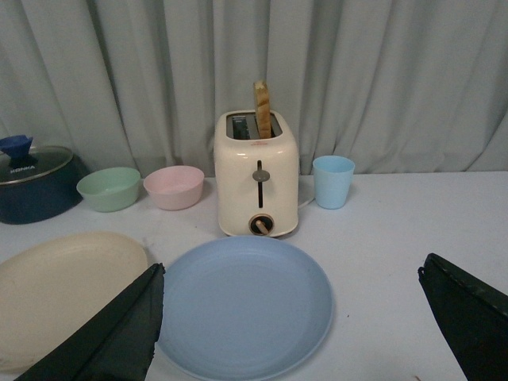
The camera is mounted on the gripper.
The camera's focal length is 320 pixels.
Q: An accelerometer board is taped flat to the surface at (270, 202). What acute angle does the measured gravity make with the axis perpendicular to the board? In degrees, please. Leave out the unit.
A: 89
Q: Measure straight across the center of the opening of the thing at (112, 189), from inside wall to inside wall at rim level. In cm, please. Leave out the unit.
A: 11.1
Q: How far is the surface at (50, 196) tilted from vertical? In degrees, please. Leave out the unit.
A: 4
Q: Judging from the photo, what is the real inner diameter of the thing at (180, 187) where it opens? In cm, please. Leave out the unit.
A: 11.4
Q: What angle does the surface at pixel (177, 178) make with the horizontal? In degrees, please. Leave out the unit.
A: 64
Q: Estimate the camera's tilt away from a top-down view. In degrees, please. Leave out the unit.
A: 61
